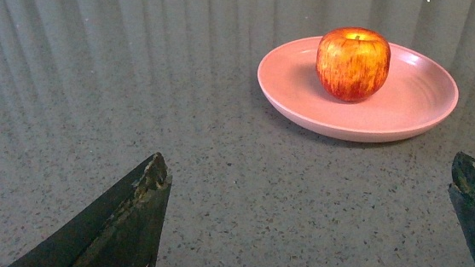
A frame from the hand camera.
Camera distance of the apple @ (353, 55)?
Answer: 30.2 cm
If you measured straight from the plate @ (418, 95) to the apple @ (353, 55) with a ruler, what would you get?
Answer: 9.6 cm
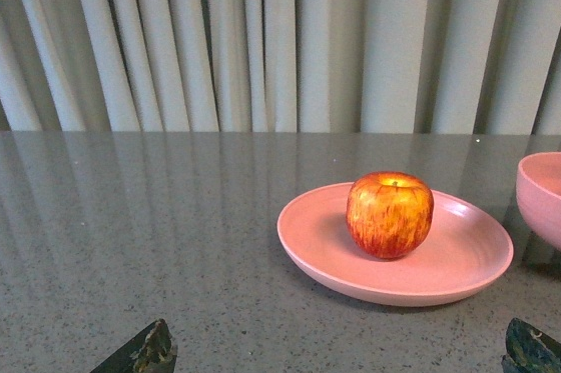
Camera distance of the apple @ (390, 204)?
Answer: 30.2 cm
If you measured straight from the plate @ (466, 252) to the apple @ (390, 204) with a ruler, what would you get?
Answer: 9.5 cm
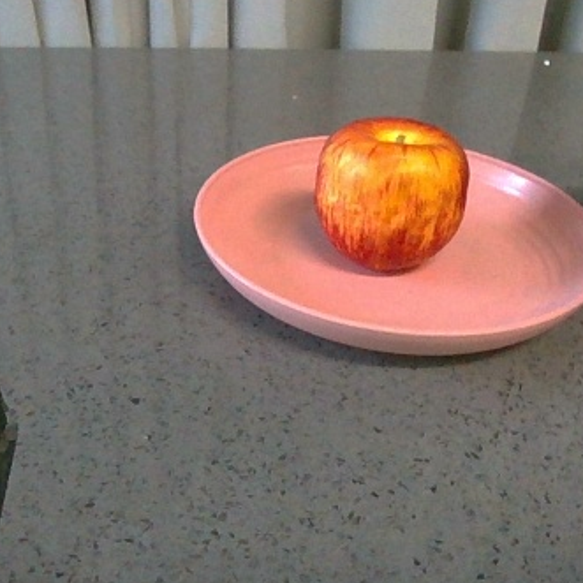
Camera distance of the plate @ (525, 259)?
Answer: 34.5 cm
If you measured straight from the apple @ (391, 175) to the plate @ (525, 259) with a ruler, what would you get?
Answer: 9.5 cm
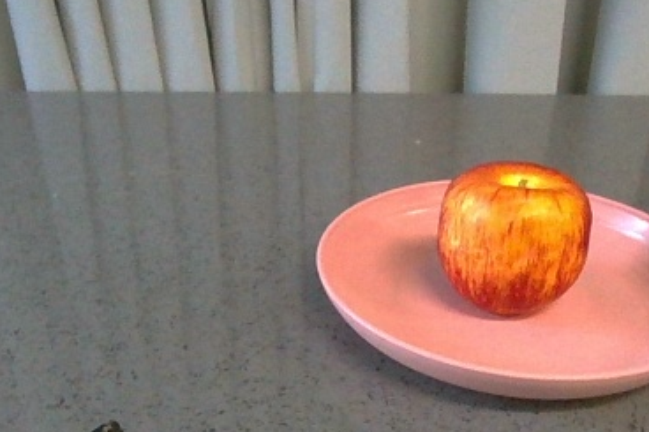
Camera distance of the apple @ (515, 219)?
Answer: 30.2 cm
